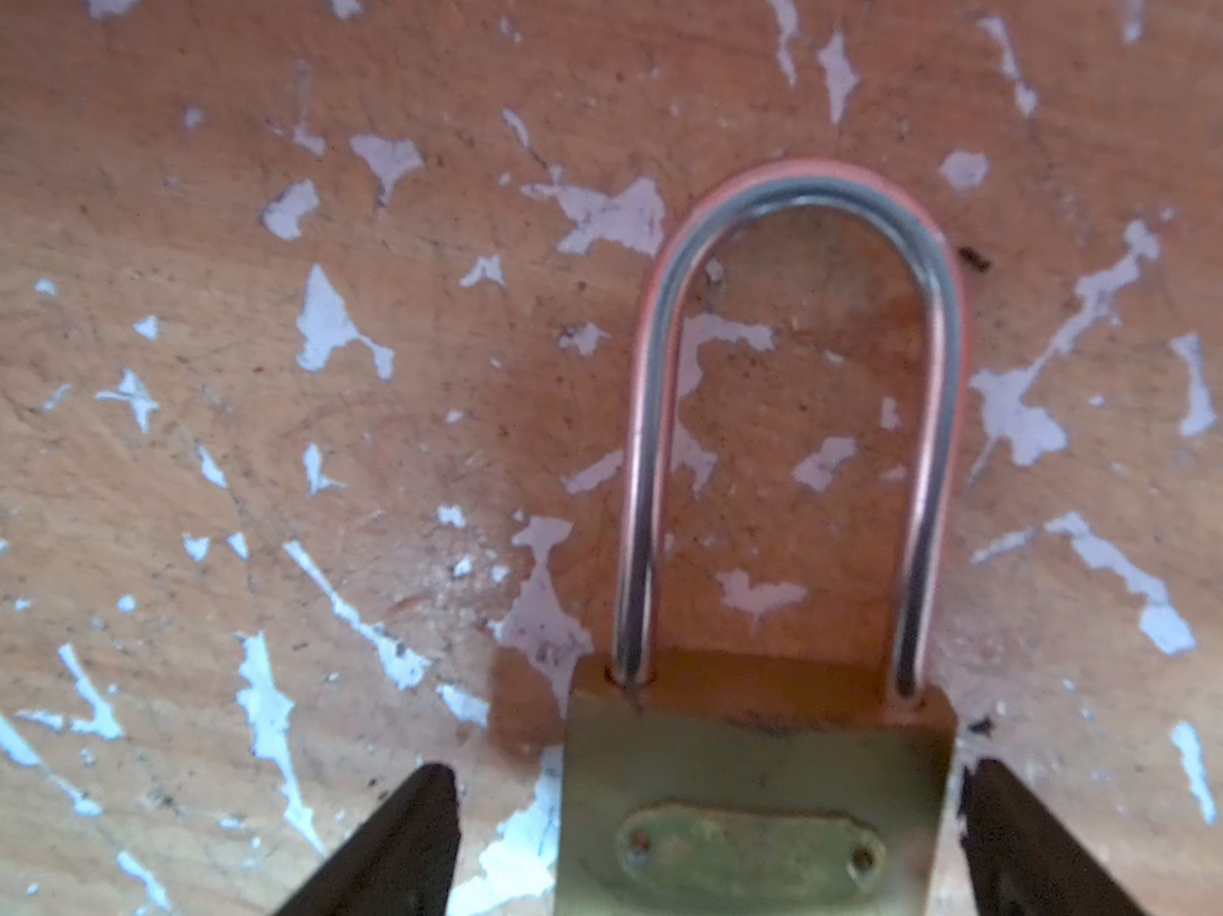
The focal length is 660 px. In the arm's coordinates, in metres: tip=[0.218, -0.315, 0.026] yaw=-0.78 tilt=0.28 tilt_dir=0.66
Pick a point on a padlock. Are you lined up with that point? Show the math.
Padlock: pixel (751, 799)
Where the gripper would land: (699, 800)
Gap right in the image: about 0.008 m
Gap up in the image: about 0.001 m
Image right, in the arm's axes = (cos(yaw), sin(yaw)) = (cos(-0.78), sin(-0.78)) = (0.711, -0.703)
Image up, in the arm's axes = (-sin(yaw), cos(yaw)) = (0.703, 0.711)
Move = gap right * image right + gap up * image up = 0.008 * (0.711, -0.703) + 0.001 * (0.703, 0.711) = (0.006, -0.005) m
Goal = tip + move = (0.218, -0.315) + (0.006, -0.005) = (0.224, -0.320) m
Length of the move = sqrt(0.006^2 + (-0.005)^2) = 0.008 m
Lined up (within 0.02 m)? 0.008 < 0.02, so yes
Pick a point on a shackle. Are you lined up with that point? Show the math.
Shackle: pixel (783, 185)
Where the gripper would land: (699, 800)
Gap right in the image: about 0.012 m
Gap up in the image: about 0.080 m
Image right, in the arm's axes = (cos(yaw), sin(yaw)) = (cos(-0.78), sin(-0.78)) = (0.711, -0.703)
Image up, in the arm's axes = (-sin(yaw), cos(yaw)) = (0.703, 0.711)
Move = gap right * image right + gap up * image up = 0.012 * (0.711, -0.703) + 0.080 * (0.703, 0.711) = (0.065, 0.048) m
Goal = tip + move = (0.218, -0.315) + (0.065, 0.048) = (0.283, -0.267) m
Length of the move = sqrt(0.065^2 + 0.048^2) = 0.081 m
Lined up (within 0.02 m)? 0.081 >= 0.02, so no
